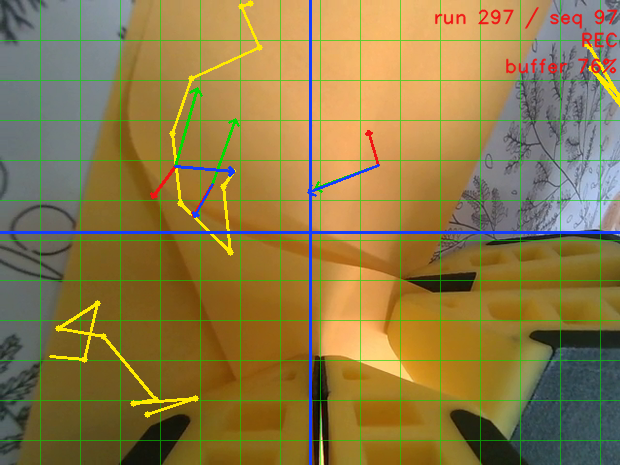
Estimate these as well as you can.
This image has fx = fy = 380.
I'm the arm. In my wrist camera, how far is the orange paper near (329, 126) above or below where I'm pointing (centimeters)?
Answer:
Up 5.9 centimeters
